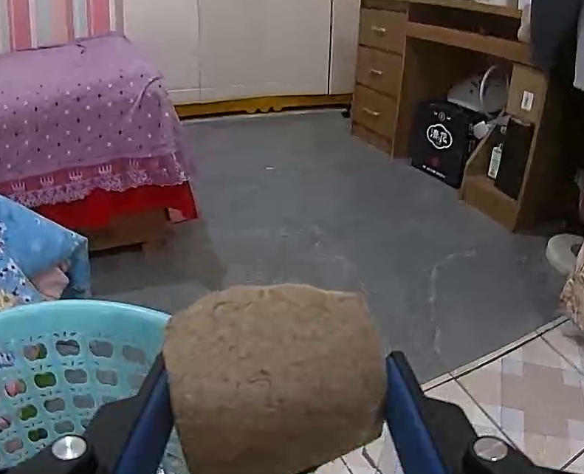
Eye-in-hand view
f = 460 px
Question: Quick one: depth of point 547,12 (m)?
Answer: 0.98

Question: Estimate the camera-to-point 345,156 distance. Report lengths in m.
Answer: 1.97

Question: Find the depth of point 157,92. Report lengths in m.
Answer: 1.00

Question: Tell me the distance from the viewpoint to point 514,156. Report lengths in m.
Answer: 1.39

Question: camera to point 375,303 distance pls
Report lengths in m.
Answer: 1.08

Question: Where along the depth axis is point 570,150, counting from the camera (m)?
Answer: 1.31

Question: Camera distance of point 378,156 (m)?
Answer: 2.00

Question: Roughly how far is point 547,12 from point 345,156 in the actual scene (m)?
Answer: 1.12

